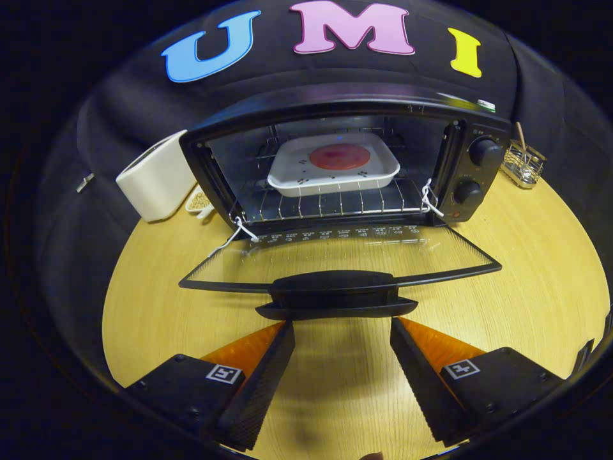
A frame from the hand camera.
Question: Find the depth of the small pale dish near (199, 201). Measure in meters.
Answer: That's 0.396m.

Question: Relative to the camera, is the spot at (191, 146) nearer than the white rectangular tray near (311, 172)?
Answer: Yes.

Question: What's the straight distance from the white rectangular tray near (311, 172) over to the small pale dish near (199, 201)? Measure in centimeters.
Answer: Straight line: 28.5cm.

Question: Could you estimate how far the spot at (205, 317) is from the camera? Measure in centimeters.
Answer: Approximately 23.1cm.

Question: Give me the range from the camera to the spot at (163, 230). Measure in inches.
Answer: 15.5in or so.

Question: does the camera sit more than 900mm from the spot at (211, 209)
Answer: No.

